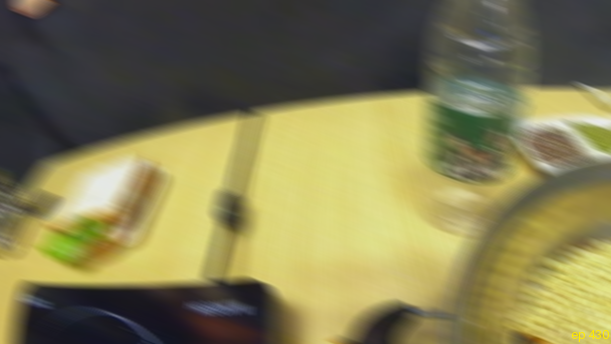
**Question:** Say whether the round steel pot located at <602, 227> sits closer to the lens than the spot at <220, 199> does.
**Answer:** Yes

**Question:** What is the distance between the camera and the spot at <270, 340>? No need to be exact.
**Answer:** It's roughly 16cm from the lens.

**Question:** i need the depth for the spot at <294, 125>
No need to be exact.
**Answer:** That's 44cm.

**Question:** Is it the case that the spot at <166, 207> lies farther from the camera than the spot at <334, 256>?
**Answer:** Yes

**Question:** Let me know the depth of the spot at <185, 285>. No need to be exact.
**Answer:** Its depth is about 20cm.

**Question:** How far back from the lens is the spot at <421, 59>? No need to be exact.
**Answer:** 43cm.

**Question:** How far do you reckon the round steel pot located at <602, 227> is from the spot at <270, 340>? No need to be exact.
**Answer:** Around 23cm, point to point.

